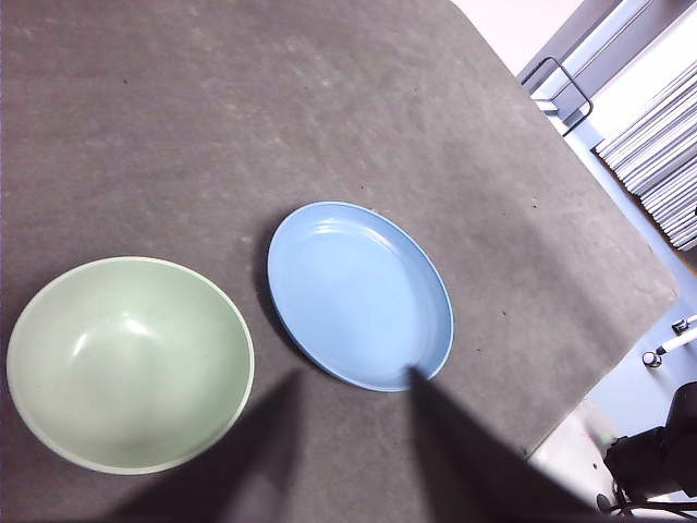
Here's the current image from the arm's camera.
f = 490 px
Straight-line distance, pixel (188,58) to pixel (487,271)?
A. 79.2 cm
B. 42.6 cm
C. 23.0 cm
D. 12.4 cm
B.

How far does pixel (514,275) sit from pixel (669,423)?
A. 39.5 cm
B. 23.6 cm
B.

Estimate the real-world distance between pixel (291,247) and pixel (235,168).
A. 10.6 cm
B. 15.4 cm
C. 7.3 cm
A.

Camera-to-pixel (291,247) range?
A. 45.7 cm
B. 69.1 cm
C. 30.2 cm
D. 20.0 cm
A.

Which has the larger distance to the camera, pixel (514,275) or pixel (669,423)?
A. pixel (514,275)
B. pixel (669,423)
A.

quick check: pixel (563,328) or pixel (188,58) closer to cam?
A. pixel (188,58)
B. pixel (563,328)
A.

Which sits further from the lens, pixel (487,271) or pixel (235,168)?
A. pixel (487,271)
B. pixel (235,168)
A.

